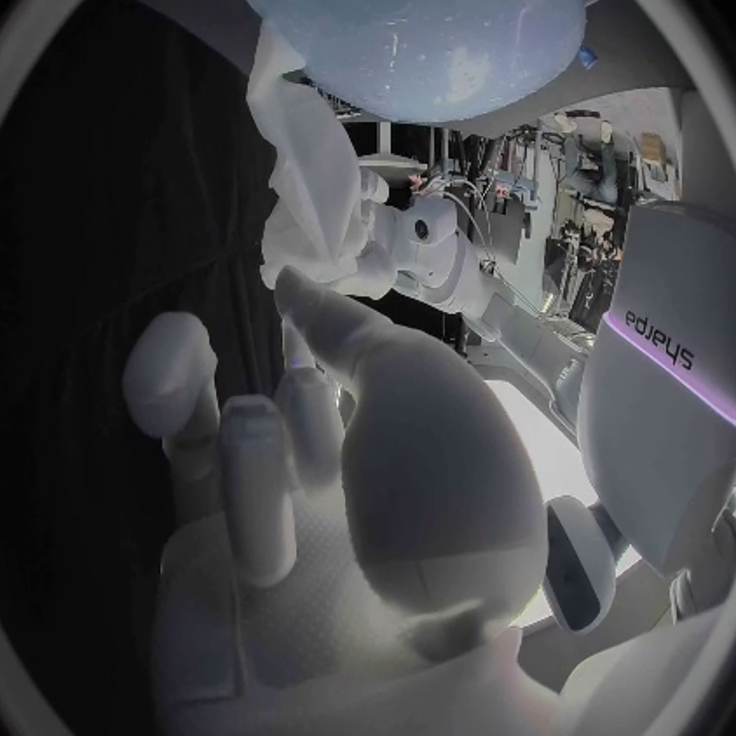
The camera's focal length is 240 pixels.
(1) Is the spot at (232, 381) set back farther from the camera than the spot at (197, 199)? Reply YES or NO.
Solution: YES
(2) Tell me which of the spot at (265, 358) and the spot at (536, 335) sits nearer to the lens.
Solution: When the spot at (265, 358) and the spot at (536, 335) are compared by distance to the camera, the closer is the spot at (536, 335).
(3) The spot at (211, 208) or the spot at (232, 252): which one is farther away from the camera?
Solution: Of the spot at (211, 208) and the spot at (232, 252), the more distant from the viewpoint is the spot at (232, 252).
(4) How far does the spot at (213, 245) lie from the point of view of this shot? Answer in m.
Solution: The camera sees the spot at (213, 245) at a depth of 0.625 metres.
